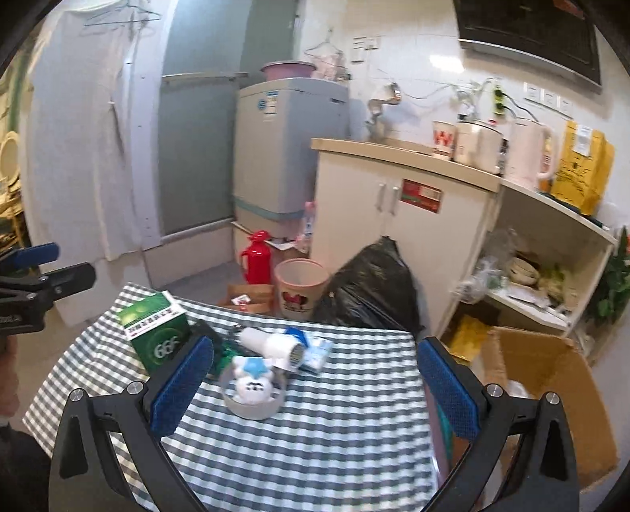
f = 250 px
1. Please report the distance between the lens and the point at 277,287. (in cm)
116.7 centimetres.
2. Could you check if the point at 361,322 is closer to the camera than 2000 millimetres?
Yes.
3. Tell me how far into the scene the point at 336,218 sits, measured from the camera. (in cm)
101.6 centimetres.
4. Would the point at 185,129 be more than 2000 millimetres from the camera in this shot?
No.
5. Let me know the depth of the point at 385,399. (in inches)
10.9 inches.
